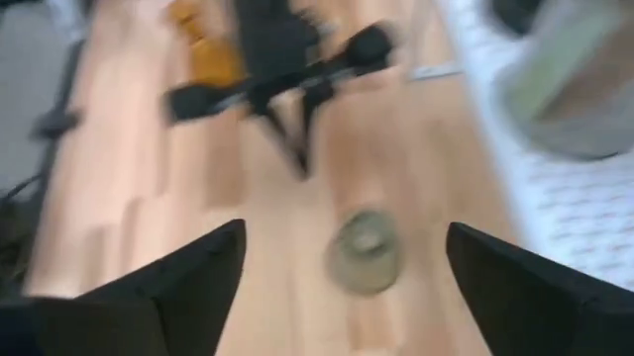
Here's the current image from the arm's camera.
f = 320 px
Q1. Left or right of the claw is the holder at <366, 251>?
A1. right

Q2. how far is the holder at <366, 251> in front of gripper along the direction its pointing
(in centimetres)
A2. 15.8 cm

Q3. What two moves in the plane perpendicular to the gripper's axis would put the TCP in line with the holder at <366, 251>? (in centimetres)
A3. right by 3.1 cm; down by 10.9 cm

